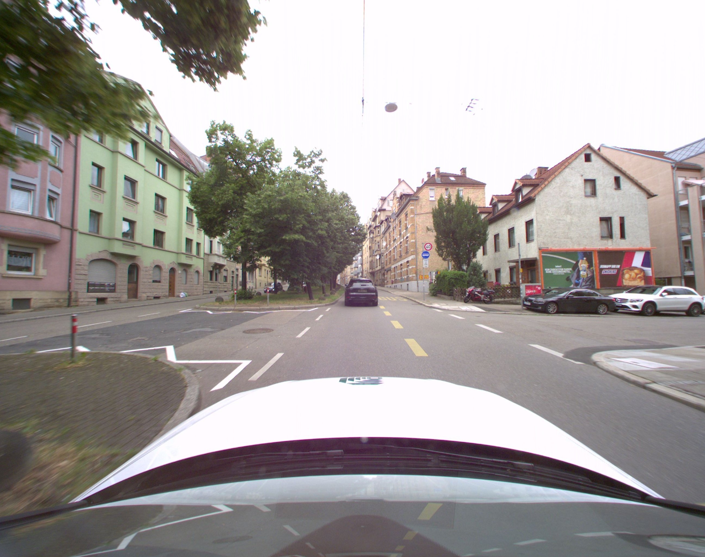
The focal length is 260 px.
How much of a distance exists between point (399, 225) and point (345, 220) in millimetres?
23660

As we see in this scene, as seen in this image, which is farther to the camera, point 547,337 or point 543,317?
point 543,317

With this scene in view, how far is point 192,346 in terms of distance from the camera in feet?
20.4

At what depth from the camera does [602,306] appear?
44.9 feet

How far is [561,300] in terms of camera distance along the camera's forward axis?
13.5m

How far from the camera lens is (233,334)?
24.0 feet

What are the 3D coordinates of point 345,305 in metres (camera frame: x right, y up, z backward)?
(-0.41, -1.51, -15.27)

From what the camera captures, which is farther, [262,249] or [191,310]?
[262,249]

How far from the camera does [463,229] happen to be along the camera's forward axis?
800 inches

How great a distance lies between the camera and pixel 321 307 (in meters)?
14.9

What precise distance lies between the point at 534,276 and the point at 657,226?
1287 centimetres

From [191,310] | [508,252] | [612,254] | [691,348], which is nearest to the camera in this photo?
[691,348]

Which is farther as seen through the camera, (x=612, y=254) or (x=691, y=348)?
(x=612, y=254)

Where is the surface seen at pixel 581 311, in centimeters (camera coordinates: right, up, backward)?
(1272, -180, -1448)

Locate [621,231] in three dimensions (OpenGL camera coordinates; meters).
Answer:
(18.62, 3.26, -17.96)

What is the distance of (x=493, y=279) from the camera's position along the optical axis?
24.1m

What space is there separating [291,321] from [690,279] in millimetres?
31015

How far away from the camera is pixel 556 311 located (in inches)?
532

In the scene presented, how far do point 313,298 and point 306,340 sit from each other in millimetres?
12163

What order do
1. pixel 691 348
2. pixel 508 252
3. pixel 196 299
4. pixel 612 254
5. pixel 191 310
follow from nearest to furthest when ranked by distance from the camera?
1. pixel 691 348
2. pixel 191 310
3. pixel 612 254
4. pixel 508 252
5. pixel 196 299

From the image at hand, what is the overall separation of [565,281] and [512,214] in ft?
21.1

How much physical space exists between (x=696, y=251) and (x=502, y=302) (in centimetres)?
1562

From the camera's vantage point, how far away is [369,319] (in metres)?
10.0
